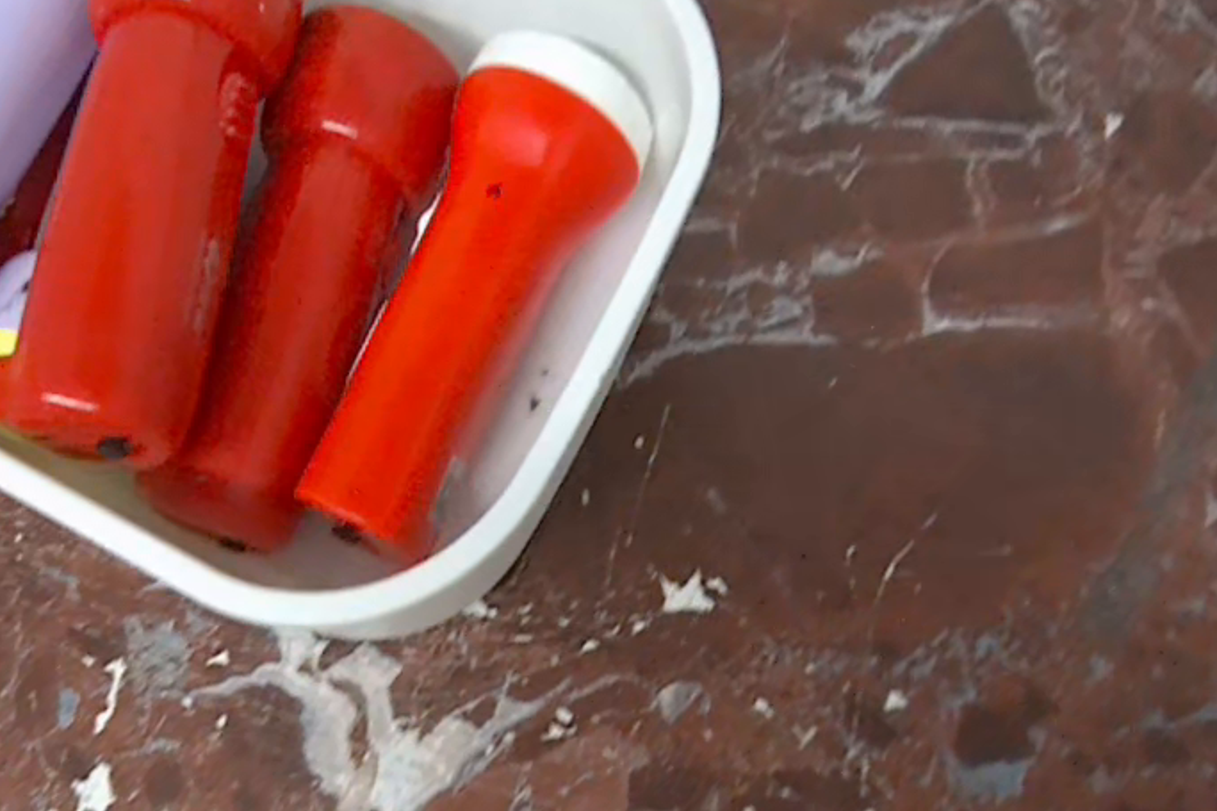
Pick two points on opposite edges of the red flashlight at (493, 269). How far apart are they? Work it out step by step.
True span ≈ 11.7 cm
Endpoints: (379, 550), (584, 47)
Span in the image = √((584 − 379)² + (550 − 47)²) = 543 px
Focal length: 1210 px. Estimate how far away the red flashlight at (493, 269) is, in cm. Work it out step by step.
Distance from the camera = focal length × true span / span in the image = 1210 × 11.7 / 543 = 26.1 cm
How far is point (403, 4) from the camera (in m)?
0.326
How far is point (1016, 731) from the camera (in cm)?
27.1
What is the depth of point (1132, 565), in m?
0.282
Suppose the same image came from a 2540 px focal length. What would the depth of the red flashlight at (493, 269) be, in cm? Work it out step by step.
Distance from the camera = focal length × true span / span in the image = 2540 × 11.7 / 543 = 54.7 cm
